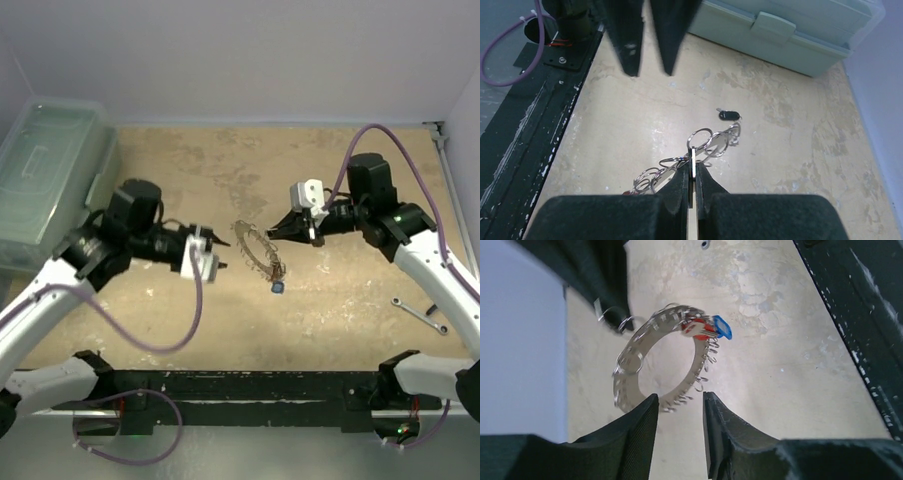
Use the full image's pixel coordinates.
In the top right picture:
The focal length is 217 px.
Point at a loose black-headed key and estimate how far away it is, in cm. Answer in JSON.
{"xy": [729, 115], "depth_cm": 48.7}
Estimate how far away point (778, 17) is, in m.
0.472
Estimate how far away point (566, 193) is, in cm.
34.7
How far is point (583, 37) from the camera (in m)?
0.471
